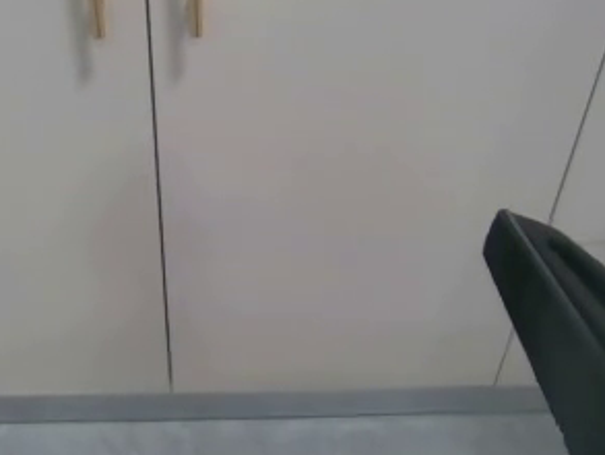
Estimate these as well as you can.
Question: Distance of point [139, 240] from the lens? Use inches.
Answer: 27.6in

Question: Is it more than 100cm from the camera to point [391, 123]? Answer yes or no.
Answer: No

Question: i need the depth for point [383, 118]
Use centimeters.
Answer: 66.6cm

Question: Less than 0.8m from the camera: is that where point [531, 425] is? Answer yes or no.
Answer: No

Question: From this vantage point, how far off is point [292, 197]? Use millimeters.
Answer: 701mm

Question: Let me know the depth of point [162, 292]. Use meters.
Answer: 0.745m

